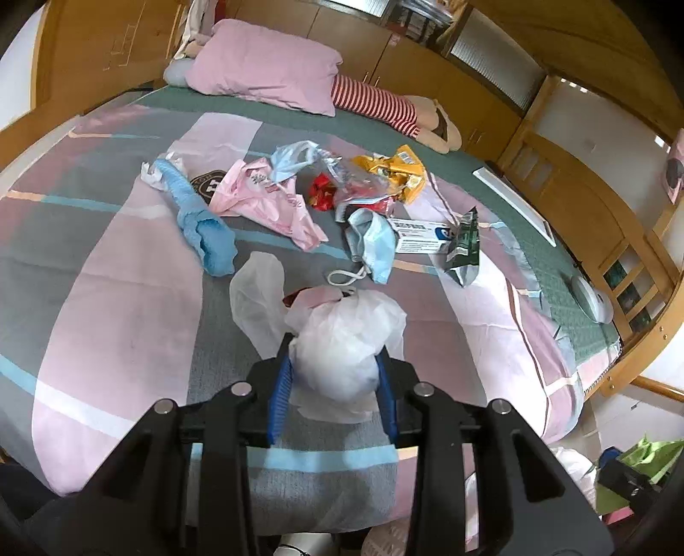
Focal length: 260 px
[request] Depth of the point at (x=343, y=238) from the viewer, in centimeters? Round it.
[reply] 31 cm.
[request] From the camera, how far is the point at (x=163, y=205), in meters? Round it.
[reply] 0.24 m.
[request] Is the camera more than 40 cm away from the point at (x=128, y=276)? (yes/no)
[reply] No.
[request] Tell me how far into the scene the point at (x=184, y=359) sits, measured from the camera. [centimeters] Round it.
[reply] 15 cm.
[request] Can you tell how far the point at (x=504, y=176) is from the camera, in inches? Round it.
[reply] 55 in.
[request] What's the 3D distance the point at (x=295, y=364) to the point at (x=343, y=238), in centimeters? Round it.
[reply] 22 cm.
